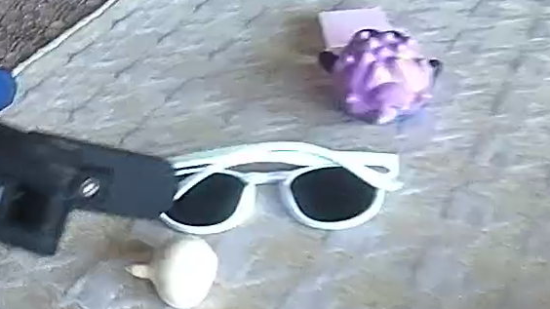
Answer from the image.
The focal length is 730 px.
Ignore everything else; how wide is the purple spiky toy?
0.049 m
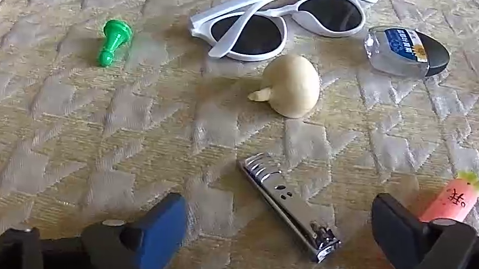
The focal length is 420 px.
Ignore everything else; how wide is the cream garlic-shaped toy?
0.030 m
